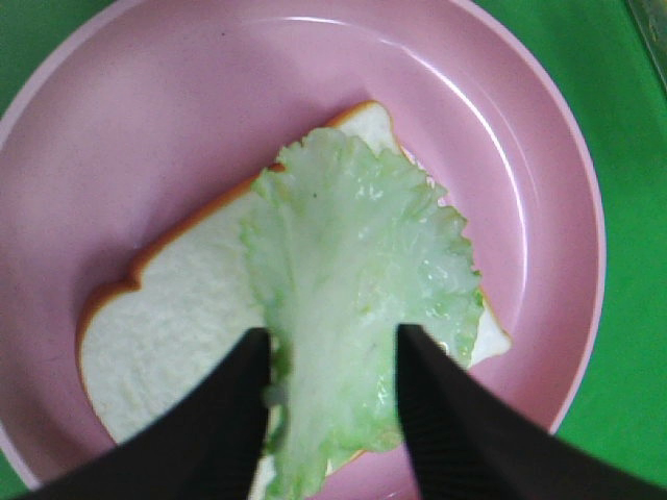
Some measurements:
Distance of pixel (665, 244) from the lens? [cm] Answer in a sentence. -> The camera is separated from pixel (665, 244) by 23.8 centimetres.
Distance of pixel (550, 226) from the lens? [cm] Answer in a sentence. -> The camera is separated from pixel (550, 226) by 20.0 centimetres.
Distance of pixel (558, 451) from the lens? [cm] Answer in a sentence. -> The camera is separated from pixel (558, 451) by 7.0 centimetres.
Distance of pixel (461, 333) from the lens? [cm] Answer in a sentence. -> The camera is separated from pixel (461, 333) by 18.5 centimetres.
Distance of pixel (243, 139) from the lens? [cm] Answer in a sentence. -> The camera is separated from pixel (243, 139) by 17.7 centimetres.
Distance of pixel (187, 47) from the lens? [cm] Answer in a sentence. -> The camera is separated from pixel (187, 47) by 16.3 centimetres.
